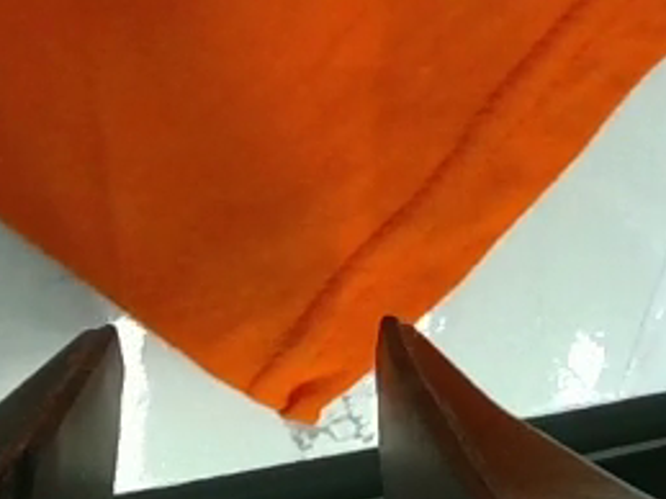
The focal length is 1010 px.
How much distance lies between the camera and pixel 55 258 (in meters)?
0.142

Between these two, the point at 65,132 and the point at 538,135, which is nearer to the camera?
the point at 65,132

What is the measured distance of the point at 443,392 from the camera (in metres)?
0.118

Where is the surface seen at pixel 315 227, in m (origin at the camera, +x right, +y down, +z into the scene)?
(-0.003, -0.003, 0.157)

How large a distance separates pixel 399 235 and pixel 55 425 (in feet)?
0.246

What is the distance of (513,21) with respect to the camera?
0.150 meters

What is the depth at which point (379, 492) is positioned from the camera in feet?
0.660

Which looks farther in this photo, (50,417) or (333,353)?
(333,353)

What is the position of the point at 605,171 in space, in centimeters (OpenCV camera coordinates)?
(4.7, -1.4, 17.9)

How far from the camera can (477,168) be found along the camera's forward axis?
0.163 m

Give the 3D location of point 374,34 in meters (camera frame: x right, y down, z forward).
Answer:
(0.006, -0.030, 0.142)

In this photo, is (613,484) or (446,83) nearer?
(613,484)

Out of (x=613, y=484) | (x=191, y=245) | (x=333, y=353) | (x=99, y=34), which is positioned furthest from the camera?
(x=333, y=353)

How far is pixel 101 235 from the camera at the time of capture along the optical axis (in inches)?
5.61

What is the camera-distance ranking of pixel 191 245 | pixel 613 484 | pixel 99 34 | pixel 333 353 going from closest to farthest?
1. pixel 613 484
2. pixel 99 34
3. pixel 191 245
4. pixel 333 353

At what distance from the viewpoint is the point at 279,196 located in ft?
0.495

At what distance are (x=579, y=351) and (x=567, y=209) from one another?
0.036m

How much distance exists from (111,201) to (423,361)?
0.159 feet

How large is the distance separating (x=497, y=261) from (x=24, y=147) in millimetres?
87

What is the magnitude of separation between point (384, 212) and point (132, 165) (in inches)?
1.67

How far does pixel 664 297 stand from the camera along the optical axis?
0.673 feet

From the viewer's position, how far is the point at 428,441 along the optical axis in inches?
4.33

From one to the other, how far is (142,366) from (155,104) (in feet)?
0.150
